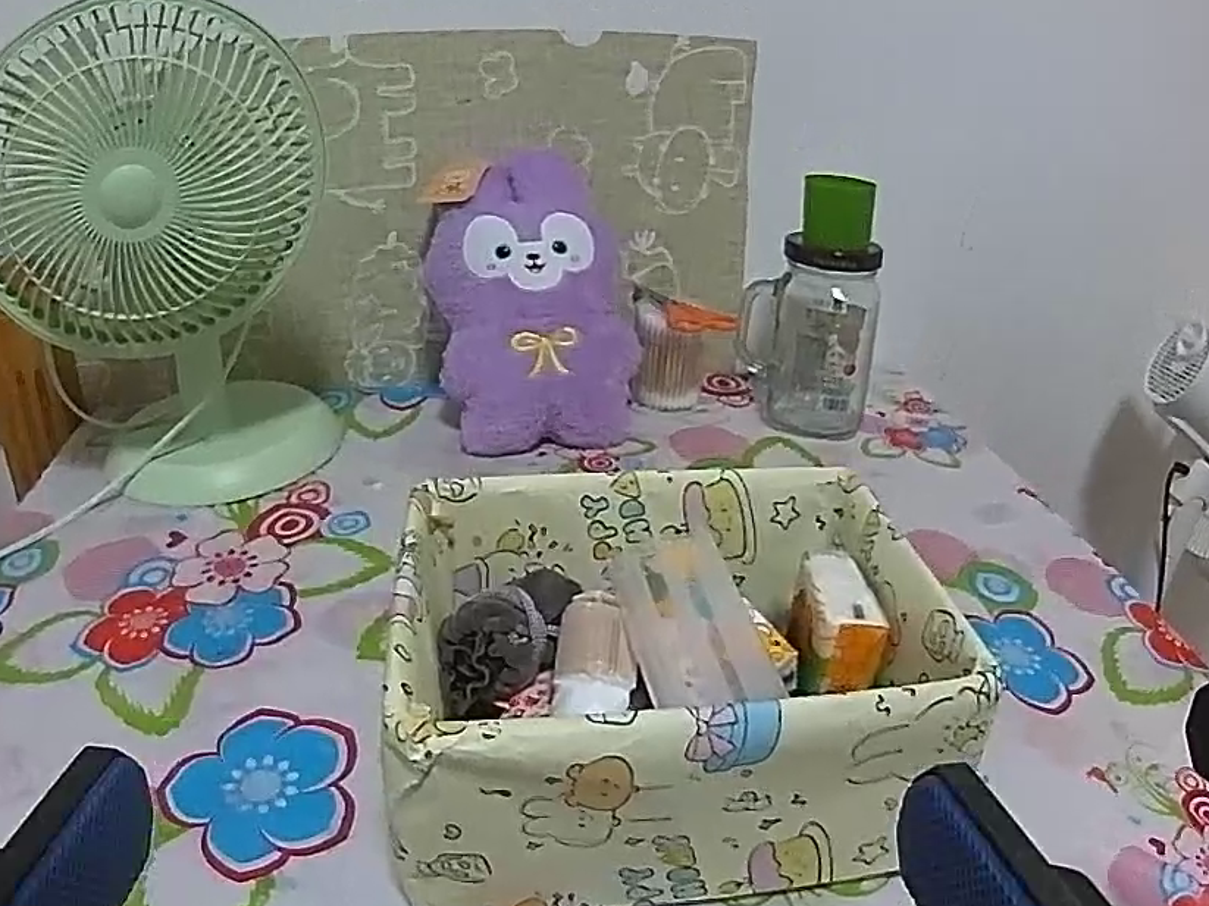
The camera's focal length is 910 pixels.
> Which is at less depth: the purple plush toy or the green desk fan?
the green desk fan
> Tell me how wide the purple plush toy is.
12.8 cm
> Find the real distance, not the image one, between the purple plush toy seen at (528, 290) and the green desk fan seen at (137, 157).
27.5 cm
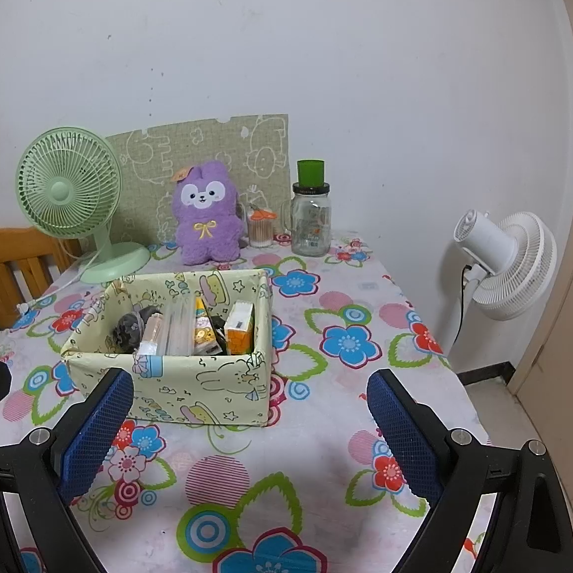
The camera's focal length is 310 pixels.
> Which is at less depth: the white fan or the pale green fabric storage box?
the pale green fabric storage box
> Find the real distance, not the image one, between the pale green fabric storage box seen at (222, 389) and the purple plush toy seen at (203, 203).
42.5 cm
